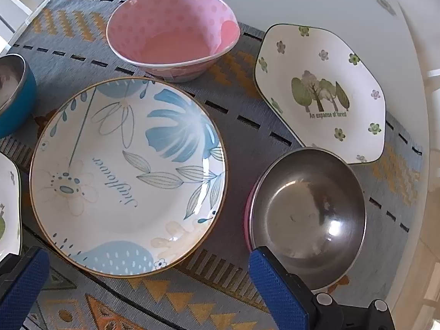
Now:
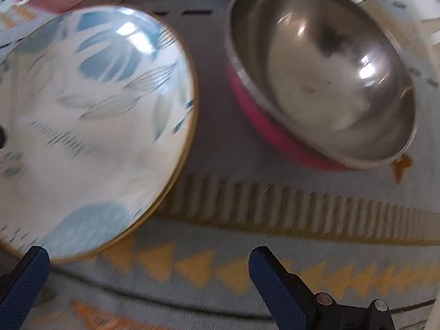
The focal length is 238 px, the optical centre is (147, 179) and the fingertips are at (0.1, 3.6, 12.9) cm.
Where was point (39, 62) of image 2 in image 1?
[113, 106]
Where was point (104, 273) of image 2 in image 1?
[118, 286]
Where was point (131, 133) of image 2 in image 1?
[170, 205]
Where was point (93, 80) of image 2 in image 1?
[155, 150]
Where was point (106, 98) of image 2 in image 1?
[160, 171]
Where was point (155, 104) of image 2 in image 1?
[194, 193]
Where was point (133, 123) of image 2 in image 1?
[173, 199]
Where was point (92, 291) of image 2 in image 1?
[105, 293]
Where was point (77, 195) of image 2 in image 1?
[116, 231]
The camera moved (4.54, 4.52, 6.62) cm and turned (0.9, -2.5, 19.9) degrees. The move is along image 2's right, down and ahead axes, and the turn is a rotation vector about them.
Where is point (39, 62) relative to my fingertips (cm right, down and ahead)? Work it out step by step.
Match in image 1: (113, 106)
Lens distortion: too large to triangulate
Depth by eye ≈ 17.8 cm
Right of the camera ≈ -9.7 cm
Down from the camera ≈ -10.6 cm
Offset = (right, down, depth) - fingertips = (-9.7, -10.6, 17.8) - (0.1, 3.6, 12.9) = (-9.8, -14.2, 4.9) cm
Would the fingertips close on that exact spot? no
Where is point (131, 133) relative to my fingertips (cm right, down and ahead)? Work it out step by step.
Match in image 1: (170, 205)
Lens distortion: small
Without the rotation = (170, 205) rotated by (-0.9, 2.5, -19.9) degrees = (189, 198)
Shift in y = 198 - 133 = 65 px
Pixels from centre = 198 - 179 = 19 px
Depth = (focal length × move down - pixels from centre × move ahead) / shift = (238 × 4.52 - 19 × 6.62) / 65 = (1075.76 - 125.78) / 65 = 949.98 / 65 = 14.6 cm
Right of the camera = (x - centre x) × depth / focal length = (131 - 147) × 14.6 / 238 = -1.0 cm
Down from the camera = (y - centre y) × depth / focal length = (133 - 179) × 14.6 / 238 = -2.8 cm
Offset = (right, down, depth) - fingertips = (-1.0, -2.8, 14.6) - (0.1, 3.6, 12.9) = (-1.1, -6.4, 1.7) cm
Would the fingertips close on that exact spot? no
